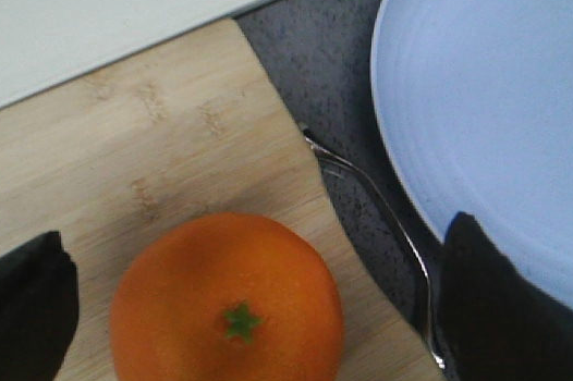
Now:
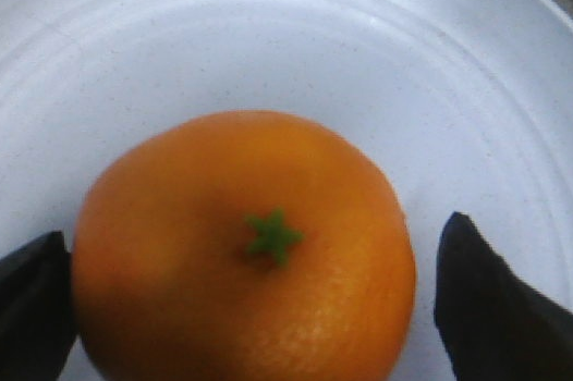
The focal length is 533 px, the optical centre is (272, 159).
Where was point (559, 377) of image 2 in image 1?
on the gripper
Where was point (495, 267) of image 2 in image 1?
on the gripper
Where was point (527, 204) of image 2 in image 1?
out of view
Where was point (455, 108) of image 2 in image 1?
out of view
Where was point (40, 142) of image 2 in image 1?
[470, 4]
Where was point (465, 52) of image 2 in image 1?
out of view
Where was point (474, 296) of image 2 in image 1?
on the gripper
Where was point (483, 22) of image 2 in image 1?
out of view
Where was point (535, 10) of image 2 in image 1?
out of view
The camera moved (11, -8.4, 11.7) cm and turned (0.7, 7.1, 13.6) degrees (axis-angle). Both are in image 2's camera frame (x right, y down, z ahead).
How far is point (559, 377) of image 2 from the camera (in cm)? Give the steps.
In image 1: it moves with the camera, so can't triangulate
Depth by eye ≈ 7.0 cm
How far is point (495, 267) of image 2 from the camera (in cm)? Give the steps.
In image 1: it moves with the camera, so can't triangulate
Depth by eye ≈ 8.7 cm
